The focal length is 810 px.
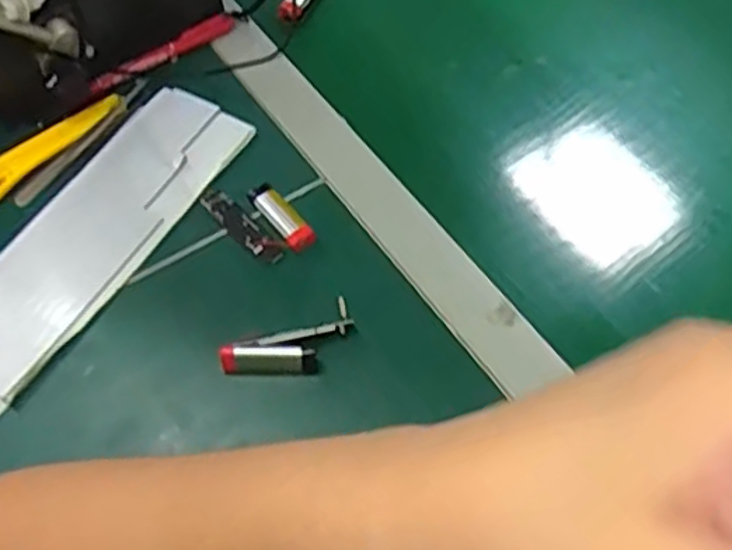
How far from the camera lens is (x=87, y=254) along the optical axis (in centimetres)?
51.1

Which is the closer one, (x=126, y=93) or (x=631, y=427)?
(x=631, y=427)

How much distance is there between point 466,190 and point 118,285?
44.50 inches

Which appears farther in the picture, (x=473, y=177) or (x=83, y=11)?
(x=473, y=177)

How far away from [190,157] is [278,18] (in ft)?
0.516

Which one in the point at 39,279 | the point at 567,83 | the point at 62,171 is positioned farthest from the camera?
the point at 567,83

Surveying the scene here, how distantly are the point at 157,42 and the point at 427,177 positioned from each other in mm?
1047

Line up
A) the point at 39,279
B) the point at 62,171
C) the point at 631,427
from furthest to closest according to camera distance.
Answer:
the point at 62,171 → the point at 39,279 → the point at 631,427

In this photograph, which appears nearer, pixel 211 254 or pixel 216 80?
pixel 211 254

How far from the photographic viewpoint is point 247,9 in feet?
2.104

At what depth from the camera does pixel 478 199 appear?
5.023 ft

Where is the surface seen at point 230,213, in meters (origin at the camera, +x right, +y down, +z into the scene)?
(-0.088, -0.040, 0.529)

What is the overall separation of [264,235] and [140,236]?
0.264 ft

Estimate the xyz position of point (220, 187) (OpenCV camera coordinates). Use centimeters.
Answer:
(-9.6, -5.8, 53.6)

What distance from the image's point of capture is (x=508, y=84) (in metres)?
1.488

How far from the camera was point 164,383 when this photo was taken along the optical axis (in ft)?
1.621

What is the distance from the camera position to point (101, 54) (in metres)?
0.572

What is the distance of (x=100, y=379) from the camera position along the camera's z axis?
0.479 m

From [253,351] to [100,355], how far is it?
3.88 inches

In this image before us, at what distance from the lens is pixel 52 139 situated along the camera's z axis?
1.850ft

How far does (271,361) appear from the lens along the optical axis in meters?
0.455

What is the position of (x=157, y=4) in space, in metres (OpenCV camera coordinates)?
(-0.151, -0.196, 0.588)

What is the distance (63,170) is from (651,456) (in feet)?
1.545
